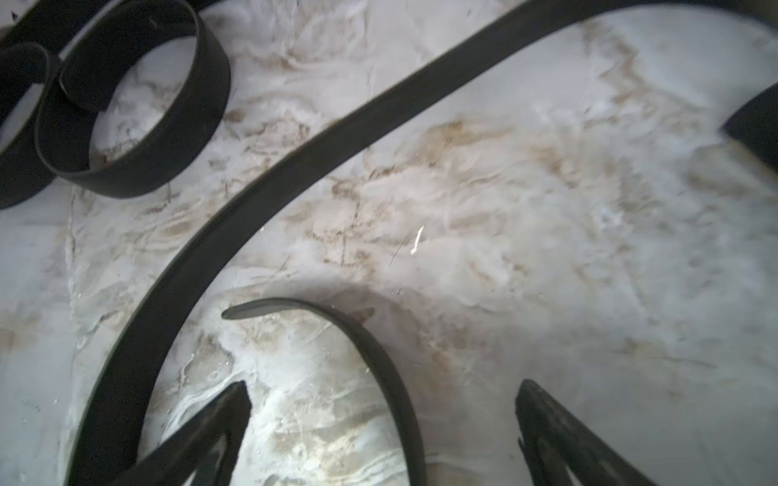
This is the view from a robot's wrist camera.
Relative to my fingers, the tight coil at (169,169) is on my left.
The axial distance from the jaws to the tight coil at (169,169) is 15.7 cm.
